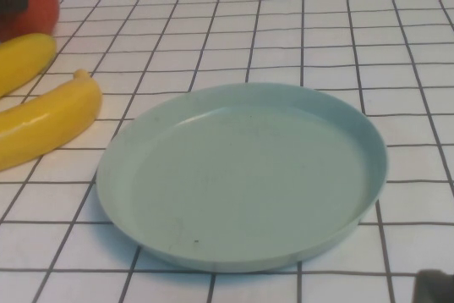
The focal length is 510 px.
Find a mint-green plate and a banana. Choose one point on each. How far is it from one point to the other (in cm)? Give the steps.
Mint-green plate: pixel (234, 178), depth ≈ 36.8 cm
Banana: pixel (25, 131), depth ≈ 38.5 cm
Offset across the image ≈ 16.0 cm
Depth offset = 38.5 - 36.8 = 1.7 cm
Distance = √(offset across the image² + depth offset²) = √(16.0² + 1.7²) = 16.1 cm
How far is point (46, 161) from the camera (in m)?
0.403
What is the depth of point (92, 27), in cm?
60.2
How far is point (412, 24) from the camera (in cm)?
54.9
